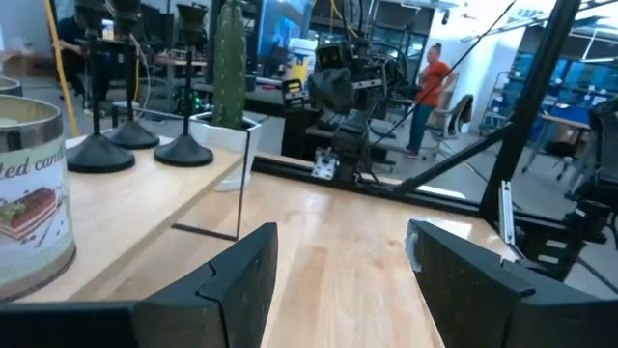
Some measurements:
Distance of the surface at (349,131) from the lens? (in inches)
30.0 inches

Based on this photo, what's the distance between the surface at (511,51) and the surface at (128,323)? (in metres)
5.586 metres

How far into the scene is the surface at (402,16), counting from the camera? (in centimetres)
448.0 centimetres

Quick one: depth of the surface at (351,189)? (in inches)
31.2 inches

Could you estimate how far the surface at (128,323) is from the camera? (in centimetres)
3.6 centimetres

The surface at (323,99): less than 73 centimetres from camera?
yes

